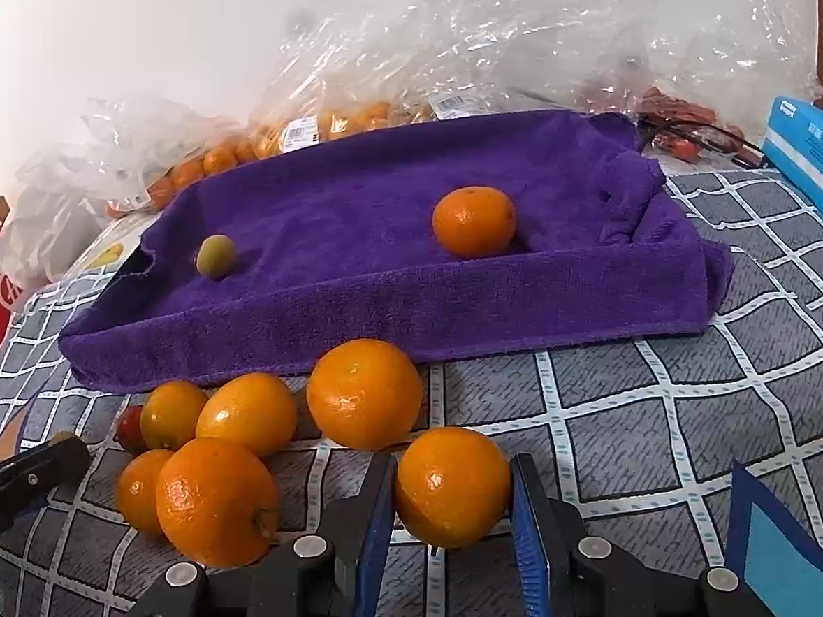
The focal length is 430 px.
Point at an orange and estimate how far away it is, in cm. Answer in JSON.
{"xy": [365, 386], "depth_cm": 13.6}
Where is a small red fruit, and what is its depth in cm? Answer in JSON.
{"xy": [128, 430], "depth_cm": 14.9}
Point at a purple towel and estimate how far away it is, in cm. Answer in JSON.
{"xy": [330, 228], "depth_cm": 25.8}
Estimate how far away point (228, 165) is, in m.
0.407
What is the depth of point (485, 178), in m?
0.276
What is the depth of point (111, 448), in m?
0.159
